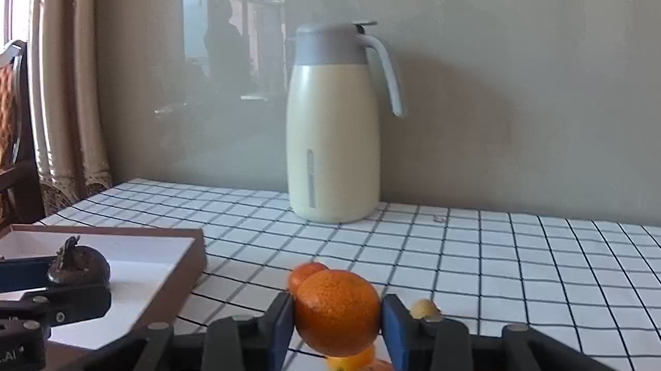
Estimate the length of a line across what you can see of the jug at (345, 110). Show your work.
Actual span ~ 27.2 cm
Opposite edges: (345, 23), (345, 221)
Apparent span = 221 - 23 = 198 px
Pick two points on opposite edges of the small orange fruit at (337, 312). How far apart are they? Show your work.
Actual span ~ 3.1 cm
Opposite edges: (337, 270), (337, 356)
Apparent span = 356 - 270 = 86 px
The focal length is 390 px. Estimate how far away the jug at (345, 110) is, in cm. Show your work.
Depth = focal length * actual span / apparent span = 390 * 27.2 / 198 = 53.6 cm
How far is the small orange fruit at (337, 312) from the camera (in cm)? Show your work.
Depth = focal length * actual span / apparent span = 390 * 3.1 / 86 = 14.1 cm
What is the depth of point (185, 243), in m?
0.42
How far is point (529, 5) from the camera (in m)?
0.47
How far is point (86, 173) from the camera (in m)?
0.76
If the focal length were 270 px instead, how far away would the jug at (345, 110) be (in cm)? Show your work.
Depth = focal length * actual span / apparent span = 270 * 27.2 / 198 = 37.1 cm
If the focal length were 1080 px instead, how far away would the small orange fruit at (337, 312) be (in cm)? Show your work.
Depth = focal length * actual span / apparent span = 1080 * 3.1 / 86 = 38.9 cm
